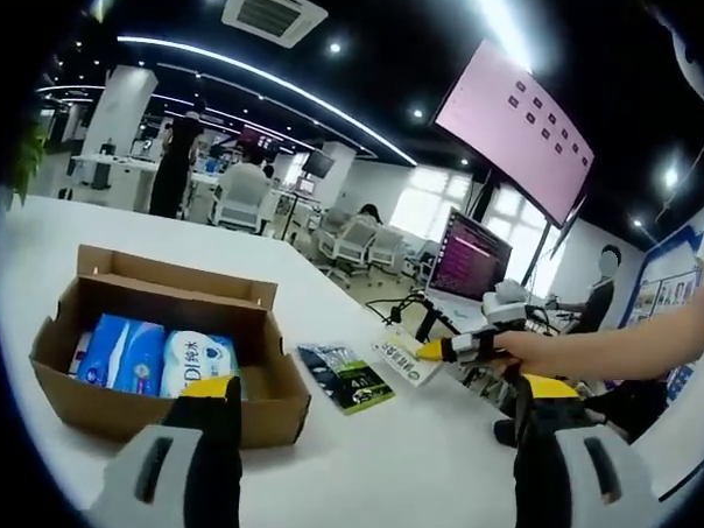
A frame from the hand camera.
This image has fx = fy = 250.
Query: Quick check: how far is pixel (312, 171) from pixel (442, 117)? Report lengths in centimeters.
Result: about 316.8 cm
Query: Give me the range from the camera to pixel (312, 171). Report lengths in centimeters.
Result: about 339.9 cm
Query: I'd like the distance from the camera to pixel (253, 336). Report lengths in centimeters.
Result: about 31.0 cm
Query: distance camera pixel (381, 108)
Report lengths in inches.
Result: about 142.1 in
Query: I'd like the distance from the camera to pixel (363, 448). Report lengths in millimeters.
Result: about 239 mm
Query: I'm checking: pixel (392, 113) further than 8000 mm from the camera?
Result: no
